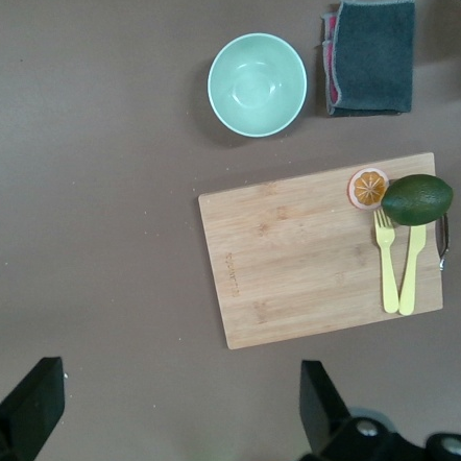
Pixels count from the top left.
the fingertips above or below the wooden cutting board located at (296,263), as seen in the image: below
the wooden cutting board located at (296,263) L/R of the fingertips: right
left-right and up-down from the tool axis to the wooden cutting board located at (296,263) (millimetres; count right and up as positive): [136, -46]
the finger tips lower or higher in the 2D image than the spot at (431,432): higher
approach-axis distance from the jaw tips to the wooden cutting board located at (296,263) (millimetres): 411
